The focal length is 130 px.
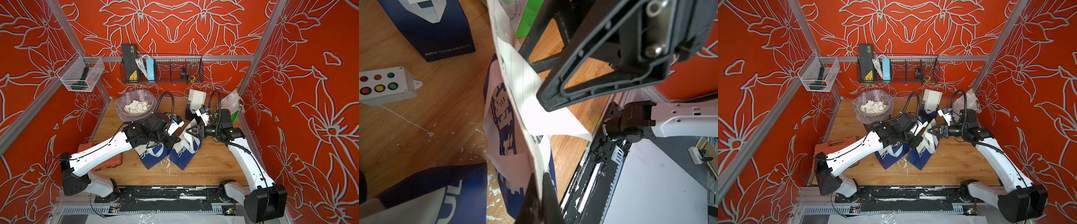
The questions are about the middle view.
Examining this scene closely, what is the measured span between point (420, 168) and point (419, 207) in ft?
0.773

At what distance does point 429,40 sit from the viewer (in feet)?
0.910

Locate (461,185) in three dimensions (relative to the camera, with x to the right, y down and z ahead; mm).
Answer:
(-96, 87, 150)

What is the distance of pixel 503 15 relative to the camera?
110 millimetres

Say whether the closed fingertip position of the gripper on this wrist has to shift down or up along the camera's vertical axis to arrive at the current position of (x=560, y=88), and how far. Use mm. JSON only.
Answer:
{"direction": "up", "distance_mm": 61}

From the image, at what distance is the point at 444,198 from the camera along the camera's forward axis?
125 millimetres

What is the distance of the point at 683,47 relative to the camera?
0.070 m

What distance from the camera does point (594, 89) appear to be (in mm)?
80

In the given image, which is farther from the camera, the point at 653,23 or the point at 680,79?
the point at 680,79

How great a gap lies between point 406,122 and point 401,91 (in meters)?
0.064

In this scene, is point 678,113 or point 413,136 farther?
point 413,136

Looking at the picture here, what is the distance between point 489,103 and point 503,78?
0.349 feet

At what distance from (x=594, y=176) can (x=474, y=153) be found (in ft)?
1.101

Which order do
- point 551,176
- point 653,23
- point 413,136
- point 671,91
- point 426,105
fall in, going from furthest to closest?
point 671,91, point 426,105, point 413,136, point 551,176, point 653,23

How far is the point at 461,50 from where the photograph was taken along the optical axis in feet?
1.118

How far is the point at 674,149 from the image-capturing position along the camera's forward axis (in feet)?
1.593

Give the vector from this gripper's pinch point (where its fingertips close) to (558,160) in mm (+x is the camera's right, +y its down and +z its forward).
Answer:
(52, 87, 257)

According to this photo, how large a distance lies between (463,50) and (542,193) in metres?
0.396

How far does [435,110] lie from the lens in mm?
303

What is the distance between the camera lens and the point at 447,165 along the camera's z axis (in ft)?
0.918

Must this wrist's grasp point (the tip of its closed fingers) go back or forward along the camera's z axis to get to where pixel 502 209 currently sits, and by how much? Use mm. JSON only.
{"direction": "forward", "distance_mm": 189}

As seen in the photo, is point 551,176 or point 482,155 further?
point 482,155

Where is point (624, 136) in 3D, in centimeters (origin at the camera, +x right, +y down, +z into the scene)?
(21.7, 6.7, 32.5)

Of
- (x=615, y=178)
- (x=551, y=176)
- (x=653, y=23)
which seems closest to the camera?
(x=653, y=23)

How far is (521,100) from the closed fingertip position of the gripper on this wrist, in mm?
58

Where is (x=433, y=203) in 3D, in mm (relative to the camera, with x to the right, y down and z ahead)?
(-96, 79, 112)

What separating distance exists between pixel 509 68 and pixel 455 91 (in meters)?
0.303
